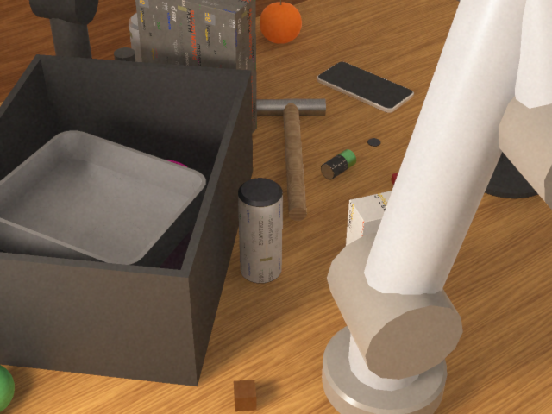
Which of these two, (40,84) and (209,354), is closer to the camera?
(209,354)

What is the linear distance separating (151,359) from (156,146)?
40.0cm

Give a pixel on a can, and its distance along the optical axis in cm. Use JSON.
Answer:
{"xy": [260, 229], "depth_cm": 103.1}

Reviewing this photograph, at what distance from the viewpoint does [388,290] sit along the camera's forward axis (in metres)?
0.839

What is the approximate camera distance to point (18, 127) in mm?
1133

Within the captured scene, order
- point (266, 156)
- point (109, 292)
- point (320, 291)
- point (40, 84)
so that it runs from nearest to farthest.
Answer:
point (109, 292)
point (320, 291)
point (40, 84)
point (266, 156)

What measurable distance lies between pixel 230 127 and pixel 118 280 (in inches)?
10.76

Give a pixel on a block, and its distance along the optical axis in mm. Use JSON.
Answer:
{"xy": [245, 395], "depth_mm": 931}

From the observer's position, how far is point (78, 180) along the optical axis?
1.087 meters

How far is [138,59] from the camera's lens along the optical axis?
1.394 metres

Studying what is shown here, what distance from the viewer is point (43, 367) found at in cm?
98.5

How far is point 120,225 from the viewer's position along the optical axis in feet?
3.372

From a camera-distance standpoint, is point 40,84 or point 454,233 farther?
point 40,84

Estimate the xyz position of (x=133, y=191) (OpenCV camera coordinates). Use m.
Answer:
(-0.178, -0.020, 1.081)

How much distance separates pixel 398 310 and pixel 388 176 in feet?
1.531

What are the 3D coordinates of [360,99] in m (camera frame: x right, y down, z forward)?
(0.139, -0.175, 1.414)

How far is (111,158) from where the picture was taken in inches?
43.25

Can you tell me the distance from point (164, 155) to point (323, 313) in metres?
0.367

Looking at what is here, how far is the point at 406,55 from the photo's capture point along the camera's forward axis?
1.532 metres
